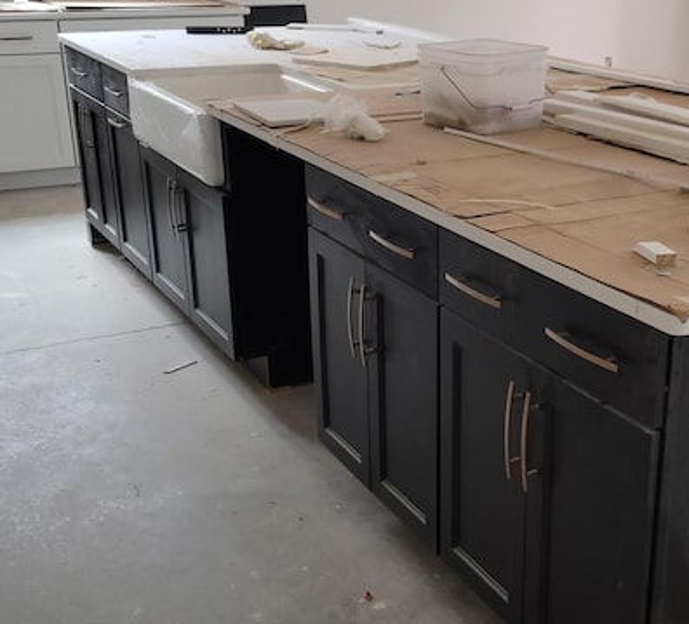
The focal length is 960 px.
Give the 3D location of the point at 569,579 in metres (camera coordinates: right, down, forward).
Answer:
(0.38, 0.45, 1.64)

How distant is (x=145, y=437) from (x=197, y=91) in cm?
118

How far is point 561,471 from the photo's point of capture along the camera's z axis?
159 cm

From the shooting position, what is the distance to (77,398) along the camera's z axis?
298 centimetres

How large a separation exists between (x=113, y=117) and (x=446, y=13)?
12.1 feet

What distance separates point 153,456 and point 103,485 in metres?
0.18

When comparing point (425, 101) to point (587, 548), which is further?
point (425, 101)

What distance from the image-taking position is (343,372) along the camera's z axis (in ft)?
7.76

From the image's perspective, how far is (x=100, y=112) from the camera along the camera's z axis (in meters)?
3.84

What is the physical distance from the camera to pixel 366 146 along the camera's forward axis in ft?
7.34

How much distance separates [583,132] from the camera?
2316 millimetres

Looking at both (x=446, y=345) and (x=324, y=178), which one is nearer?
(x=446, y=345)

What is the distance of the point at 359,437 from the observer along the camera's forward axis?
233 cm

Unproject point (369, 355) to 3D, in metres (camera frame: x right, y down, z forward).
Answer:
(0.06, 0.10, 2.17)

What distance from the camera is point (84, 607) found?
6.74 feet

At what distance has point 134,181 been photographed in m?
3.60

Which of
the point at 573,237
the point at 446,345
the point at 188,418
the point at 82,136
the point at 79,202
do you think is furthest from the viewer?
the point at 79,202

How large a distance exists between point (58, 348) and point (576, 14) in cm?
521

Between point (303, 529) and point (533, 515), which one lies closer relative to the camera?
point (533, 515)

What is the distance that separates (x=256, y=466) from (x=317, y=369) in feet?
1.08

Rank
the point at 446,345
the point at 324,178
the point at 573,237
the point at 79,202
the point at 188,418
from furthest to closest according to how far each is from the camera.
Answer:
the point at 79,202 > the point at 188,418 > the point at 324,178 > the point at 446,345 > the point at 573,237

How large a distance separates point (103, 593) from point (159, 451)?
62cm

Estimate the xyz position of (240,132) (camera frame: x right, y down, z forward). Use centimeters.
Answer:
(-29, -50, 270)
